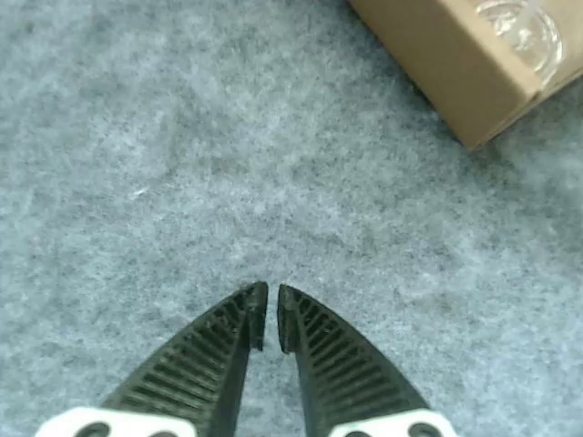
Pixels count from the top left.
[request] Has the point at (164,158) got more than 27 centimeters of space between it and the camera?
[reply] no
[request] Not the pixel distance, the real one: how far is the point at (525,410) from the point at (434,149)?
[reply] 8.9 centimeters or so.
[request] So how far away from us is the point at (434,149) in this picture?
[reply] Maybe 14.2 centimeters.
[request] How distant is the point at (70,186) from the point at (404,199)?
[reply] I'd say 11.6 centimeters.
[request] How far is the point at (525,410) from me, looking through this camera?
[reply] 13.0 centimeters, roughly.
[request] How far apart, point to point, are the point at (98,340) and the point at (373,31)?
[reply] Looks like 14.1 centimeters.
